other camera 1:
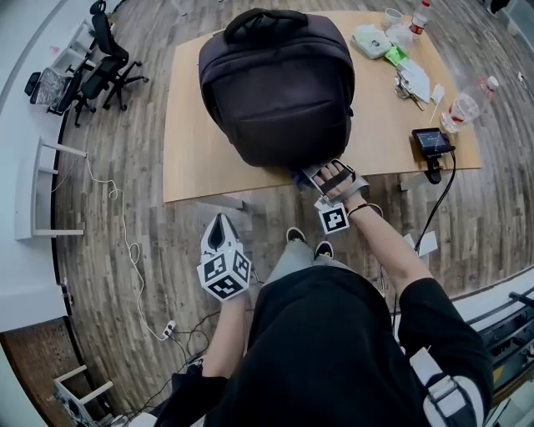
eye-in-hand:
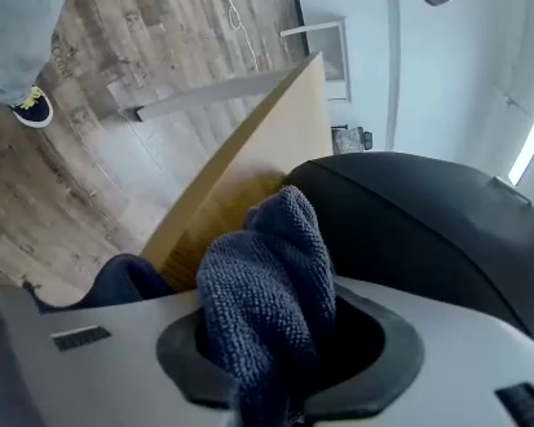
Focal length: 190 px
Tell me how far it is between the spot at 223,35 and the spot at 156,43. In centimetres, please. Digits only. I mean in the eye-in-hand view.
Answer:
60.4
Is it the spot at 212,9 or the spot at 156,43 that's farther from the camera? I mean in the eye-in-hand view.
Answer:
spot at 212,9
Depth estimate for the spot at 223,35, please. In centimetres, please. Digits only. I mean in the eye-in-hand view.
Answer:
100.8
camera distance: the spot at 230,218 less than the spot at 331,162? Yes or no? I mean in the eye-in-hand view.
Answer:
yes
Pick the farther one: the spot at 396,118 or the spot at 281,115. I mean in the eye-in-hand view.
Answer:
spot at 396,118
